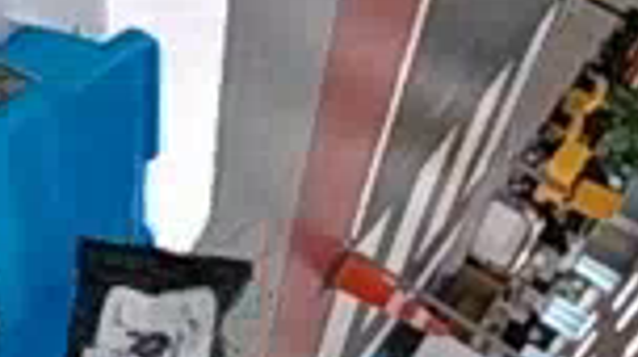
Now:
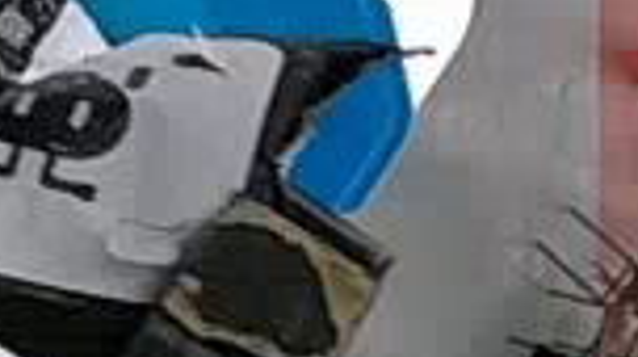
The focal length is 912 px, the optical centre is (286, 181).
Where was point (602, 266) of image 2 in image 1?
out of view
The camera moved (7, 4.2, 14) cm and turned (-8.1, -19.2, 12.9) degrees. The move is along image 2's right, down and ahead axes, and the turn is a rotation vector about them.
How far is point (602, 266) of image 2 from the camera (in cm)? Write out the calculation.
Match in image 1: out of view, so can't triangulate
Estimated depth: about 515.5 cm
